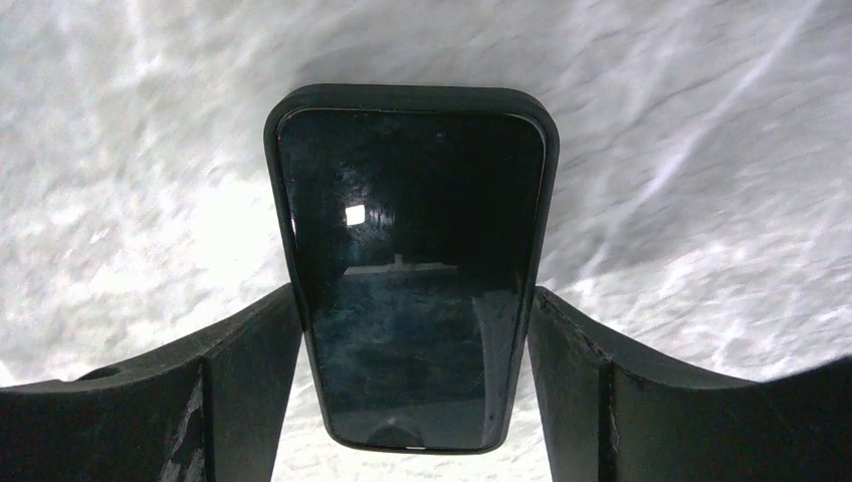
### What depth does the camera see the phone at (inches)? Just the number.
4.4

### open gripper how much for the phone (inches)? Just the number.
2.9

